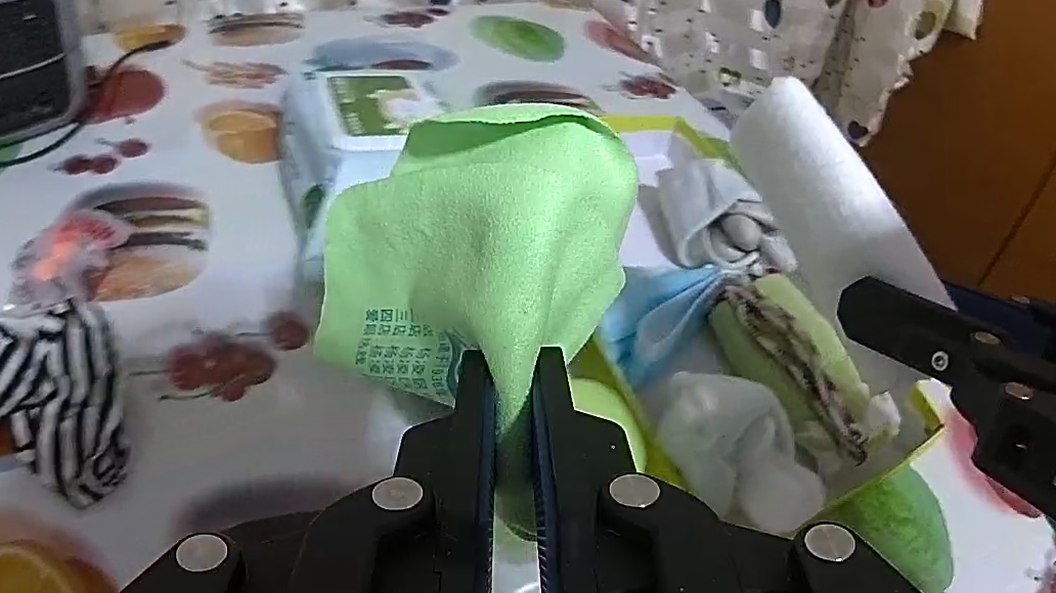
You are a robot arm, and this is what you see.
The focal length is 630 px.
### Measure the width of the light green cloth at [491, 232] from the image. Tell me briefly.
The span of the light green cloth at [491, 232] from edge to edge is 6.3 cm.

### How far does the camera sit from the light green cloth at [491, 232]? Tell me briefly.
The light green cloth at [491, 232] sits 12.2 cm from the camera.

